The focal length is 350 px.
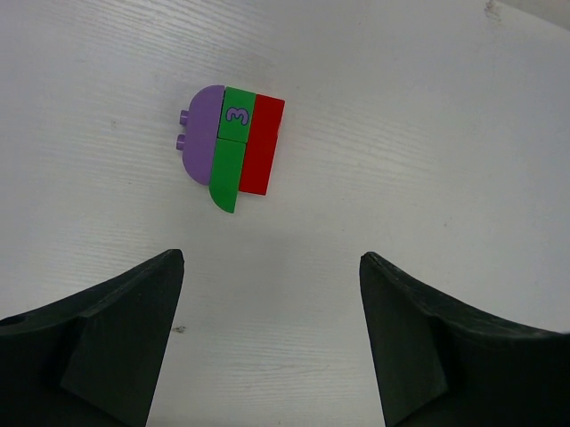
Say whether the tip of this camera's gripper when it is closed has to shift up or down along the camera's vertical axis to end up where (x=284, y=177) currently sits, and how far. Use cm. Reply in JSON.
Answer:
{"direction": "up", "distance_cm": 4.8}

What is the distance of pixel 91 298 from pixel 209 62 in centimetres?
18.8

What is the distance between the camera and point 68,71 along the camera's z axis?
214mm

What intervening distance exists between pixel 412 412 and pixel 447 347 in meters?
0.03

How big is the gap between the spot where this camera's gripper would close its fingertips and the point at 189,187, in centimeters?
12.5

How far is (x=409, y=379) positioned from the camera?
0.294 ft

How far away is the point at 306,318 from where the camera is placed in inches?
12.03

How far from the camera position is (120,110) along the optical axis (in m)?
0.23

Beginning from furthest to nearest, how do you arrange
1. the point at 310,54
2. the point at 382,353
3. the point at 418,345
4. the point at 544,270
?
1. the point at 544,270
2. the point at 310,54
3. the point at 382,353
4. the point at 418,345

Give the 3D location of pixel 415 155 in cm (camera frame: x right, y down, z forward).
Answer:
(11.1, -5.3, 28.8)

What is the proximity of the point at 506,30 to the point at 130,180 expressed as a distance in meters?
0.31

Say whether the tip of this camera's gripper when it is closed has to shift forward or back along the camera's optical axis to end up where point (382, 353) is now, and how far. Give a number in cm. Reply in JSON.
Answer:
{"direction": "back", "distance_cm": 3.6}

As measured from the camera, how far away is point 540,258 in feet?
1.17

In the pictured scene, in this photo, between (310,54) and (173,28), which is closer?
(173,28)

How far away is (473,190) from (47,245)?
345 mm

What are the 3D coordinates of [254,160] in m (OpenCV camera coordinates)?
(-0.018, -0.038, 0.225)

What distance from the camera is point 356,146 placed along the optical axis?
0.27 metres

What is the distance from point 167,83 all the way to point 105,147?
60 millimetres

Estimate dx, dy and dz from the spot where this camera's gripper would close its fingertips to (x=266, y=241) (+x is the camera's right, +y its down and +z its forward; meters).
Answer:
(-0.006, 0.001, 0.127)

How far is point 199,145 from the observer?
0.706 ft

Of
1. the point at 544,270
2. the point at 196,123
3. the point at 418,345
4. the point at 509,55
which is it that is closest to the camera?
the point at 418,345

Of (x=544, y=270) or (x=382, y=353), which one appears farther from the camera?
(x=544, y=270)

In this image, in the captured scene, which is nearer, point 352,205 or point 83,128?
point 83,128

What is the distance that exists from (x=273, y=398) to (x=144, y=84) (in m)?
0.28

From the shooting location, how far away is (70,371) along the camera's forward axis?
73 millimetres

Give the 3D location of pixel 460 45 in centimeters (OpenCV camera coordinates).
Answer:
(14.1, -13.6, 27.1)

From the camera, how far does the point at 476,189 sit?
312mm
